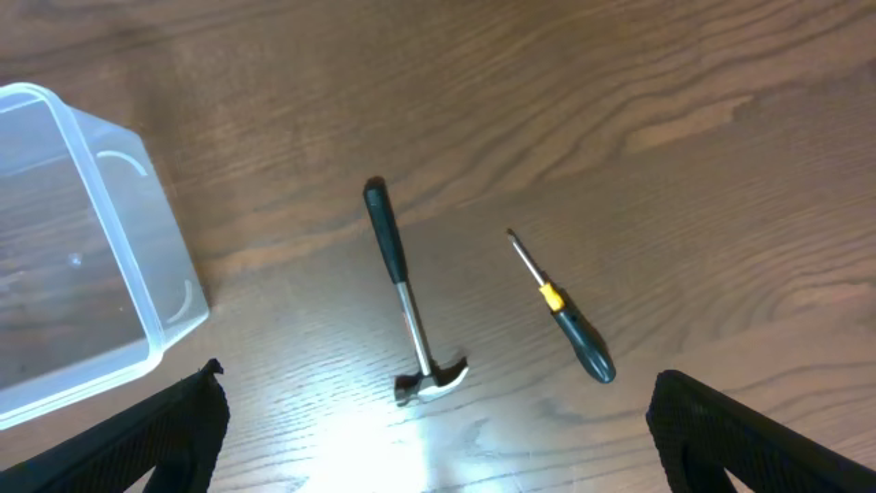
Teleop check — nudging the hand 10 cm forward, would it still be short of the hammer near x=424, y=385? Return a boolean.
True
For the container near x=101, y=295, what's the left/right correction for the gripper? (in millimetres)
I'd say 274 mm to the left.
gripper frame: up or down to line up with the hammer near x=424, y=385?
In gripper coordinates, pointing straight at the hammer near x=424, y=385 requires the gripper to move down.
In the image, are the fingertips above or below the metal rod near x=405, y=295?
In the image, the fingertips are below the metal rod near x=405, y=295.
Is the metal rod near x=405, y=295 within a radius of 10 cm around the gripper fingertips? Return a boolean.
False
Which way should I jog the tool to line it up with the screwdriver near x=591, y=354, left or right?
I'd say right.
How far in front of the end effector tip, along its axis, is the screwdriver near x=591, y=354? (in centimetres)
Something like 22.7 cm.
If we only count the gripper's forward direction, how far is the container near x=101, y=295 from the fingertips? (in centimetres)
Around 23.8 cm to go.
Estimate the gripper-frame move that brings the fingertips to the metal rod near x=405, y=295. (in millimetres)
In the end effector's own frame, reaching the metal rod near x=405, y=295 takes a move of 25 mm to the left, 121 mm down and 248 mm forward.
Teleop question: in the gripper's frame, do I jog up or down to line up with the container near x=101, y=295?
In the gripper frame, the vertical direction toward the container near x=101, y=295 is down.
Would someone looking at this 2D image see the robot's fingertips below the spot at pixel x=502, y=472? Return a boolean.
False.
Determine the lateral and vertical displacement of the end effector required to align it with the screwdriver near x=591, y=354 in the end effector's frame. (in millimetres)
Move the gripper 130 mm to the right and 165 mm down.
